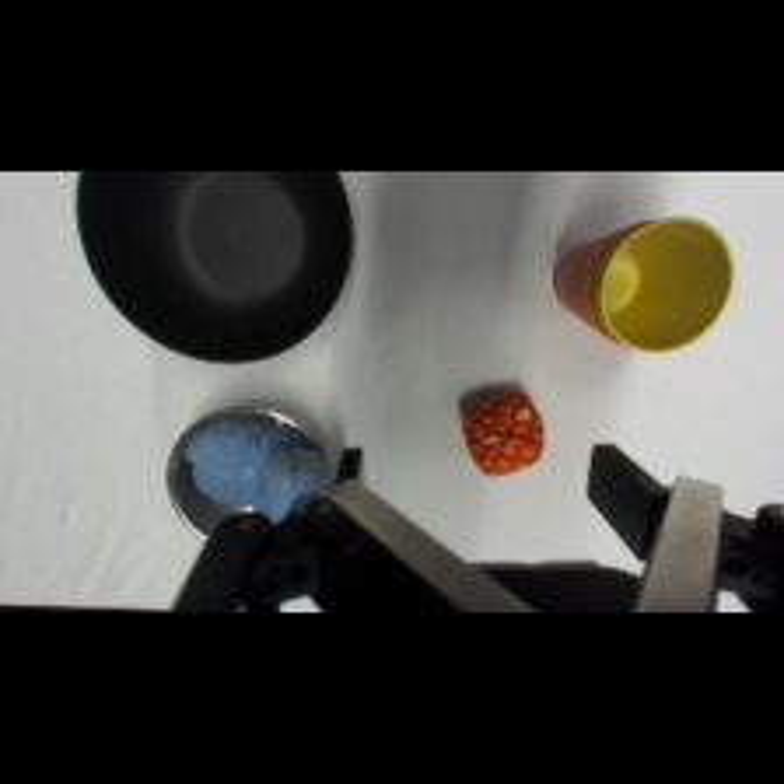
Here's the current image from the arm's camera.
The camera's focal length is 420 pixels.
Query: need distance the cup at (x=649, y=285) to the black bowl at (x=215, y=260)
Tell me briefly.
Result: Looks like 0.331 m.
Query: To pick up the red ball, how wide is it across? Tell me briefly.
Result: roughly 0.063 m
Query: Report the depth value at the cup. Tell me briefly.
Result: 0.314 m, roughly.
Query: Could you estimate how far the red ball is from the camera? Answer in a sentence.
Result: It's roughly 0.324 m from the lens.
